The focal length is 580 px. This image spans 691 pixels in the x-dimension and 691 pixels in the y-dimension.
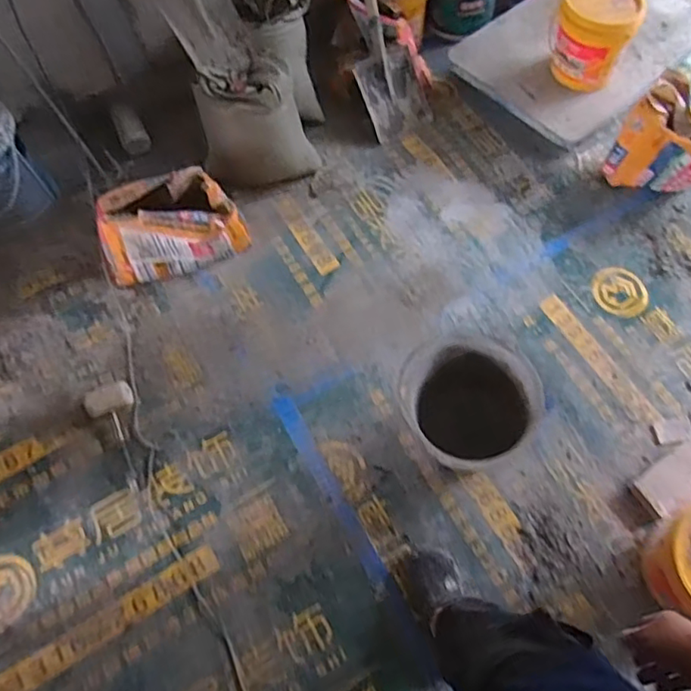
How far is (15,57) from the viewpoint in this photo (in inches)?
65.51

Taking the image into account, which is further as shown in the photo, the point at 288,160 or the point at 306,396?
the point at 288,160

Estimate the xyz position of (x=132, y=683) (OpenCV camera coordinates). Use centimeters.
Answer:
(-44.9, 73.0, 136.6)

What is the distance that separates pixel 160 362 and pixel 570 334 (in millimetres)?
1164

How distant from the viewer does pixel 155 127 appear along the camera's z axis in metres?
2.159

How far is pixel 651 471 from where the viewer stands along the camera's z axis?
1.398 meters

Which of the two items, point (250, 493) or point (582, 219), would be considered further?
point (582, 219)

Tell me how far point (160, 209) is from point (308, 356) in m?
0.555

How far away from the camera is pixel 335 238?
1815 mm

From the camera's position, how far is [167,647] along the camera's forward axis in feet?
4.552

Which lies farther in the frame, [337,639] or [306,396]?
[306,396]

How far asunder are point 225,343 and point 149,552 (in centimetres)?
56.5

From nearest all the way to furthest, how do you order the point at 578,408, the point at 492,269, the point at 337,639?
1. the point at 337,639
2. the point at 578,408
3. the point at 492,269

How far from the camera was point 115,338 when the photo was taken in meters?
1.746

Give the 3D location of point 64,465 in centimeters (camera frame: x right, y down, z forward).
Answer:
(-69.9, 29.9, 159.8)

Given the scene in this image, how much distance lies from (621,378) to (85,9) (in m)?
1.873

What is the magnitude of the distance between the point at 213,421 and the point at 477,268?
0.870 metres

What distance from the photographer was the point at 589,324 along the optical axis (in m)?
1.620

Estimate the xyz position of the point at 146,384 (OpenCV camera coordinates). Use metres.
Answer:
(-0.529, 0.101, 1.672)

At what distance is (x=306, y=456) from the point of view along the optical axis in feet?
5.045

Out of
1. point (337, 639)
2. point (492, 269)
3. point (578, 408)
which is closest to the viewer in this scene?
point (337, 639)

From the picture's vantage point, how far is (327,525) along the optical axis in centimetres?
145.7

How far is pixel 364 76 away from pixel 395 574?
1518mm
